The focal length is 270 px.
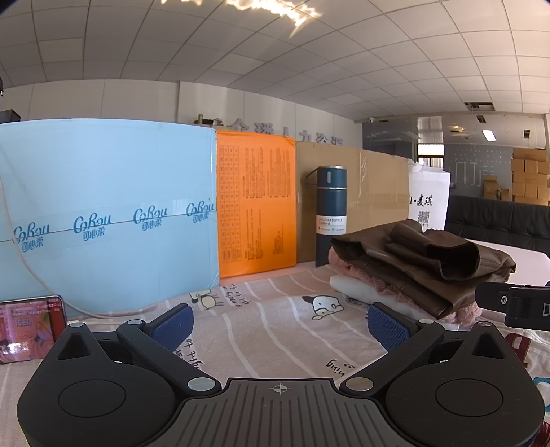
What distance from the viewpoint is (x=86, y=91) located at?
9.203 feet

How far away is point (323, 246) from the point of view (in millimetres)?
567

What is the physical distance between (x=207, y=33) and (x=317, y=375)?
3.189 metres

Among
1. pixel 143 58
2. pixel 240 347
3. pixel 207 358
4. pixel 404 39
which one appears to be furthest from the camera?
pixel 143 58

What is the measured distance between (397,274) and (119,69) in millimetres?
4021

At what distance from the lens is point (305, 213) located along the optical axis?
0.600m

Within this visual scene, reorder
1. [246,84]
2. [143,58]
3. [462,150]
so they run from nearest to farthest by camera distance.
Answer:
[143,58]
[246,84]
[462,150]

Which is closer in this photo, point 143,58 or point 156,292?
point 156,292

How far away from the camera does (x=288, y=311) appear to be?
33.0 centimetres

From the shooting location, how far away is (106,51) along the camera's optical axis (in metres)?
2.237

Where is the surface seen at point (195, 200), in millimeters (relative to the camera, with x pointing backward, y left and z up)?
(-413, 125, 37)

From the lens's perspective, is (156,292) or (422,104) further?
(422,104)

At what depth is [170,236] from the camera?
38.1cm

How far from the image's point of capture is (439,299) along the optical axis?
0.799 feet

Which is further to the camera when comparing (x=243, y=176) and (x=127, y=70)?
(x=127, y=70)

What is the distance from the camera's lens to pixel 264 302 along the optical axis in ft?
1.072

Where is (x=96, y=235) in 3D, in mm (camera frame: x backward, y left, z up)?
(-292, 231, -12)

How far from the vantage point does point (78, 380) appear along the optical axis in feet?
0.162

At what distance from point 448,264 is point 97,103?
166.36 inches

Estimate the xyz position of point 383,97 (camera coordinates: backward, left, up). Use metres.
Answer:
(-4.189, -1.912, 2.288)

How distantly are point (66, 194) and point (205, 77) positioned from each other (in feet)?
13.286

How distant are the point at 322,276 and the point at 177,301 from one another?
0.274 metres

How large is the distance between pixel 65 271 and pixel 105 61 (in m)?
3.608
